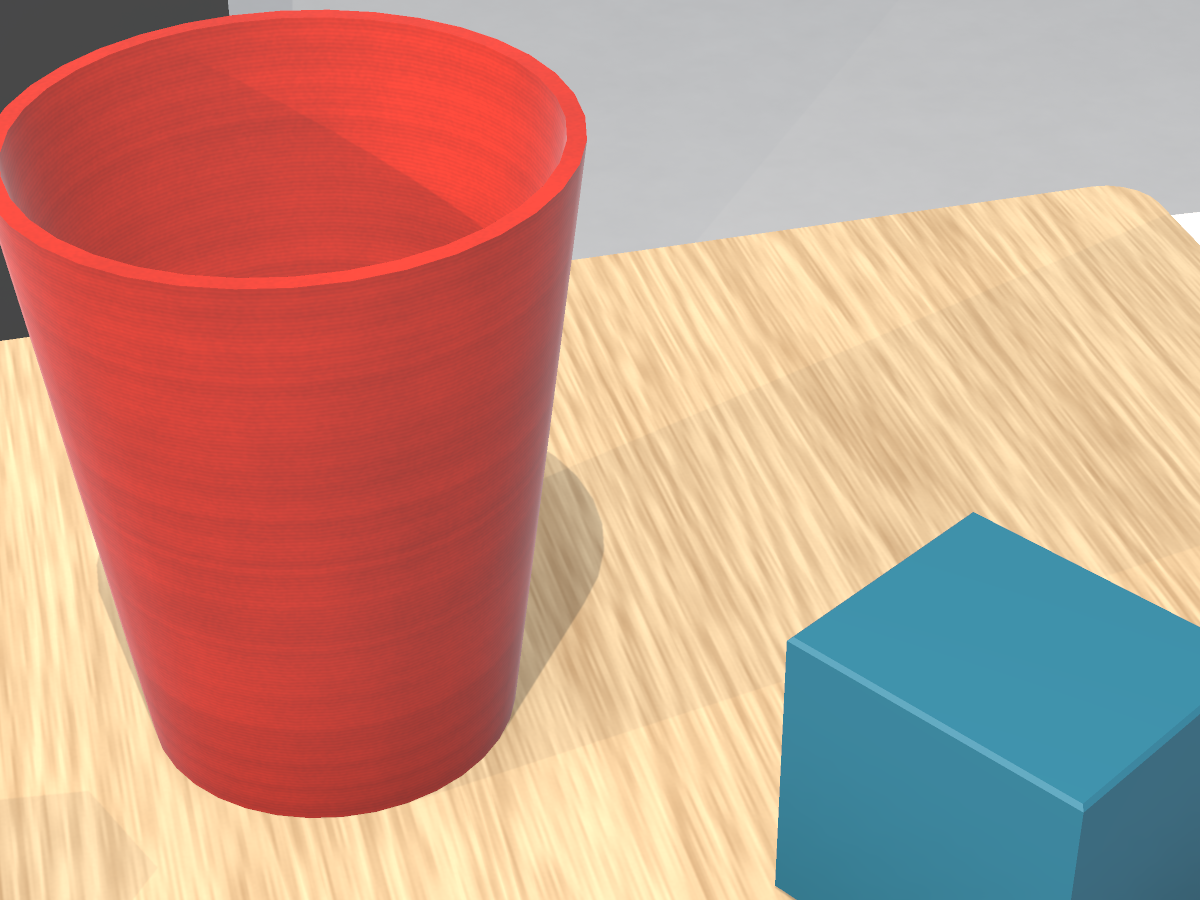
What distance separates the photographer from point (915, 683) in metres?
0.347

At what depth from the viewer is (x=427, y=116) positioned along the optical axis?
1.316 feet

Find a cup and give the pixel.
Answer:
(305, 412)

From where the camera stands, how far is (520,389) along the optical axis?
36.3 centimetres

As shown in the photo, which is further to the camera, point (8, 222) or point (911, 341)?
point (911, 341)

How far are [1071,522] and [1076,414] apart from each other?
3.8cm

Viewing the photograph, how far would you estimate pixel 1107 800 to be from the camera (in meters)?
0.330

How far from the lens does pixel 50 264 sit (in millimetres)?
337

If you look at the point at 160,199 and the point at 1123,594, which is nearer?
the point at 1123,594

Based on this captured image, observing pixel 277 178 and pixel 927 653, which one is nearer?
pixel 927 653

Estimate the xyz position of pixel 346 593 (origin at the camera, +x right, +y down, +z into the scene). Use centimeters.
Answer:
(-3.8, 2.2, 36.6)

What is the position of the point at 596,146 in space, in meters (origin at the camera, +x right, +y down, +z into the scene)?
(-0.003, -0.302, 2.409)

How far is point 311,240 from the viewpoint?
16.37 inches

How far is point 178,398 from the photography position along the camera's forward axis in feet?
1.120

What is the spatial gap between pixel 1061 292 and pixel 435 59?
0.193 metres

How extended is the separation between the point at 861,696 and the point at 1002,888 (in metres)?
0.034

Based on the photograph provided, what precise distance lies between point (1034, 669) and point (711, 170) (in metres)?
2.040

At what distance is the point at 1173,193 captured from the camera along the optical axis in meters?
2.322
